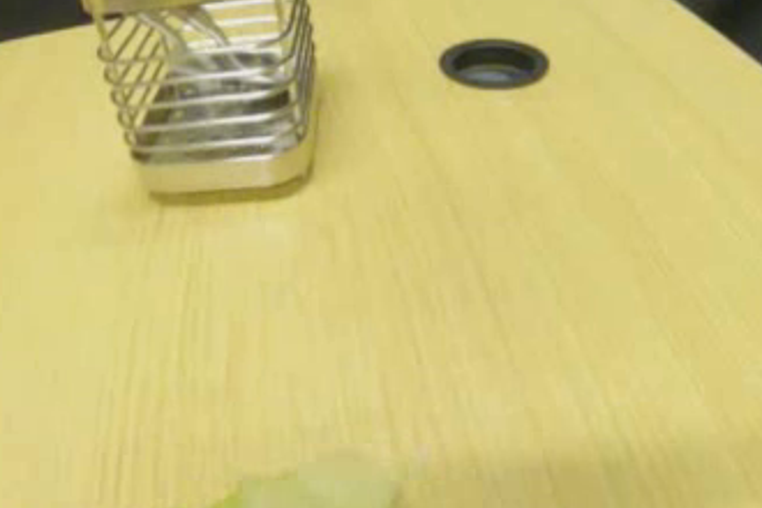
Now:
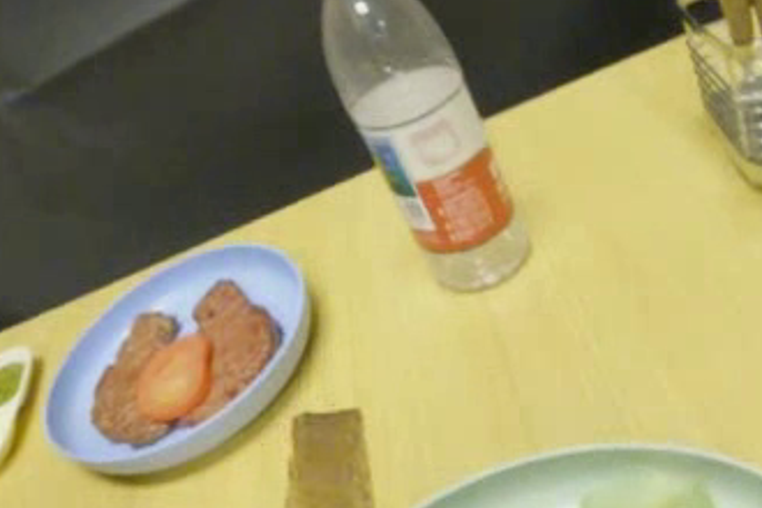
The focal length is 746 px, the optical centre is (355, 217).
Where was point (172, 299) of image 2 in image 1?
out of view
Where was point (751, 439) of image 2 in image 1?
out of view
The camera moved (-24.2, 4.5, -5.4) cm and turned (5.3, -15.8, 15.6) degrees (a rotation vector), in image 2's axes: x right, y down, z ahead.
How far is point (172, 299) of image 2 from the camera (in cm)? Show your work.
In image 1: out of view, so can't triangulate
Estimated depth ~ 54.3 cm
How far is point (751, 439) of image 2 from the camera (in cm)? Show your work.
In image 1: out of view, so can't triangulate
Estimated depth ~ 27.1 cm
